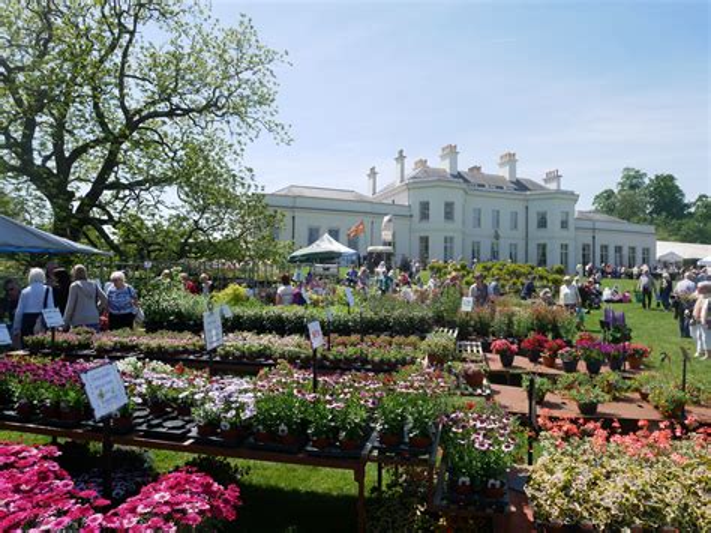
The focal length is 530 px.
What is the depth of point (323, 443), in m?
3.65
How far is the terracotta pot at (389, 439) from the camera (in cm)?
363.7
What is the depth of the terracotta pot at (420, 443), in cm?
357.0
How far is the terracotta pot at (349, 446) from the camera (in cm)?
358.4
